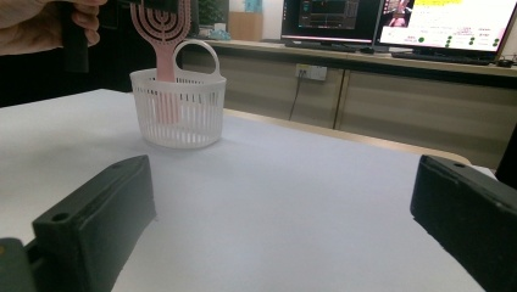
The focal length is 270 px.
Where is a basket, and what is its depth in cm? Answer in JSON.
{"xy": [179, 112], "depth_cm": 34.3}
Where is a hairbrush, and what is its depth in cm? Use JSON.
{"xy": [161, 37], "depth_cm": 33.9}
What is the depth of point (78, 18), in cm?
28.4
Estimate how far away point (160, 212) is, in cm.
24.7
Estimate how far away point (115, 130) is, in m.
0.42
